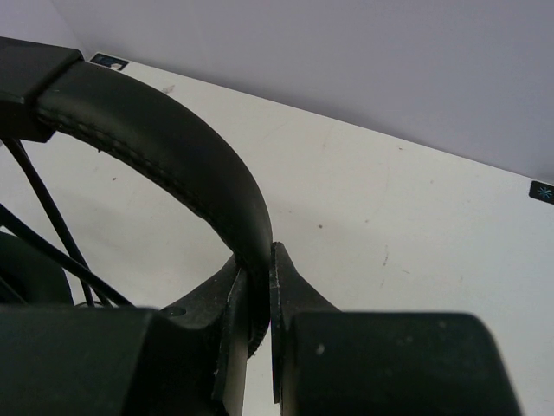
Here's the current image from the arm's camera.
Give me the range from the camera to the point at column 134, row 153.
From where the picture was taken, the point at column 134, row 153 is about 0.082 m away.
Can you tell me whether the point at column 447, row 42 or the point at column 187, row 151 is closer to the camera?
Of the point at column 447, row 42 and the point at column 187, row 151, the one in front from the camera's view is the point at column 187, row 151.
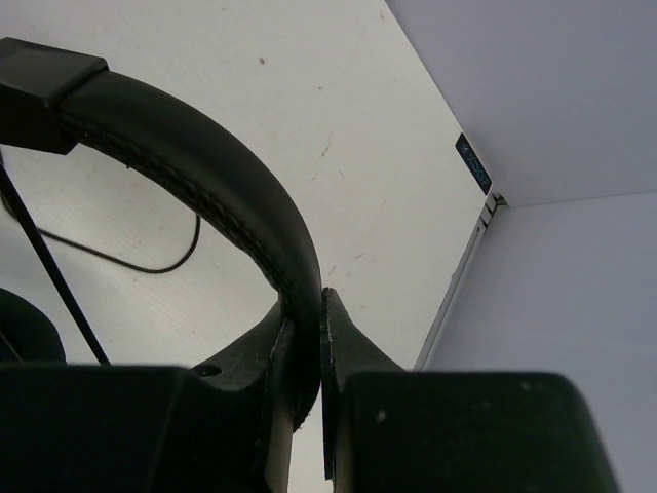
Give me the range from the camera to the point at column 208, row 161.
From where the picture was taken, the point at column 208, row 161 is about 0.091 m away.
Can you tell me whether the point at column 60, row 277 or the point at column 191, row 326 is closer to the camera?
Of the point at column 60, row 277 and the point at column 191, row 326, the one in front from the camera's view is the point at column 60, row 277.
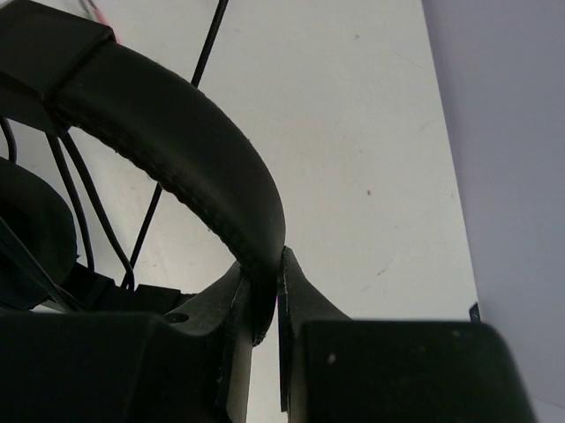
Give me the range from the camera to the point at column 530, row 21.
From where the picture was taken, the point at column 530, row 21 is about 0.449 m away.
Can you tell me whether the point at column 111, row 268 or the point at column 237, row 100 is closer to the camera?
Of the point at column 111, row 268 and the point at column 237, row 100, the one in front from the camera's view is the point at column 111, row 268.
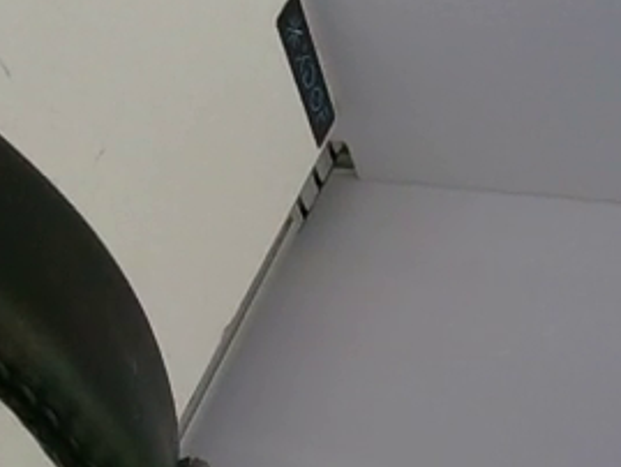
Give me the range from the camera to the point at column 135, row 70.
From where the picture was taken, the point at column 135, row 70 is about 0.472 m away.
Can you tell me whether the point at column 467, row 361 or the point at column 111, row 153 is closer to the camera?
Of the point at column 467, row 361 and the point at column 111, row 153, the one in front from the camera's view is the point at column 111, row 153.
